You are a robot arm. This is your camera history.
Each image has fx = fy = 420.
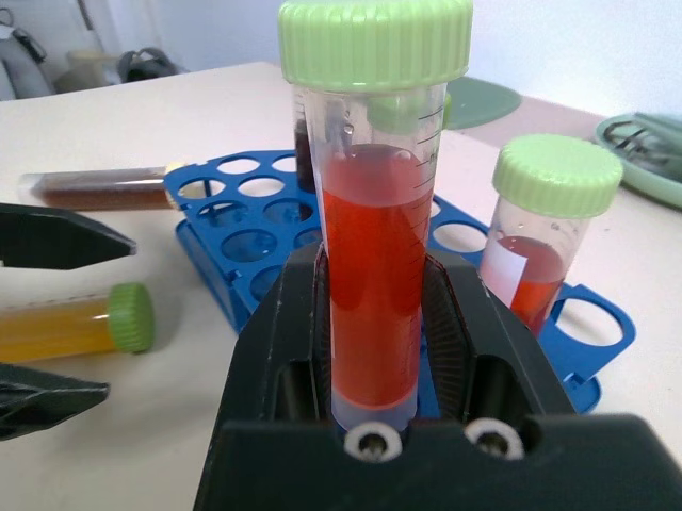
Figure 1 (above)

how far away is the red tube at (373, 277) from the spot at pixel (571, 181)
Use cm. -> The red tube at (373, 277) lies at a distance from the spot at pixel (571, 181) of about 6.1 cm.
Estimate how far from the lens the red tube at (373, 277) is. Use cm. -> The red tube at (373, 277) appears at a camera distance of 9.4 cm.
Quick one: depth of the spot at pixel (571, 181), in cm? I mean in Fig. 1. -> The scene depth at the spot at pixel (571, 181) is 11.0 cm.
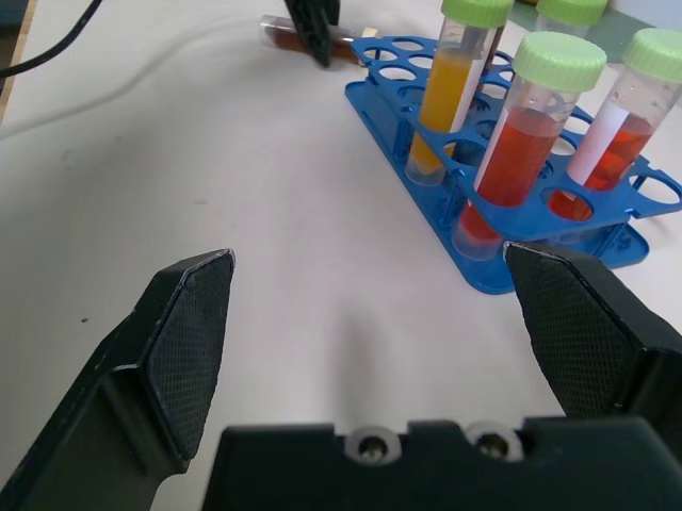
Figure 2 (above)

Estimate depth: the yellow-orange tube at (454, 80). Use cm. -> The estimated depth of the yellow-orange tube at (454, 80) from the camera is 23.3 cm.
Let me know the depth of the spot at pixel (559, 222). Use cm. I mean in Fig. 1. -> The camera's distance to the spot at pixel (559, 222) comes out to 12.1 cm.
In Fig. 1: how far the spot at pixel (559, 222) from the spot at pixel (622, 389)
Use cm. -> The spot at pixel (559, 222) and the spot at pixel (622, 389) are 11.1 cm apart.
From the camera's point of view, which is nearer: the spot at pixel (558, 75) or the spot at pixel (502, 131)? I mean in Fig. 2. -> The spot at pixel (558, 75) and the spot at pixel (502, 131) differ in depth, and the closer of them is the spot at pixel (558, 75).
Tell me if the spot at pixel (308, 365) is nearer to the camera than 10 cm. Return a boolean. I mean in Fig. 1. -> true
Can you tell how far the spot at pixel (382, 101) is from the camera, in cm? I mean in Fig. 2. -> Seen from the camera, the spot at pixel (382, 101) lies at a depth of 30.2 cm.
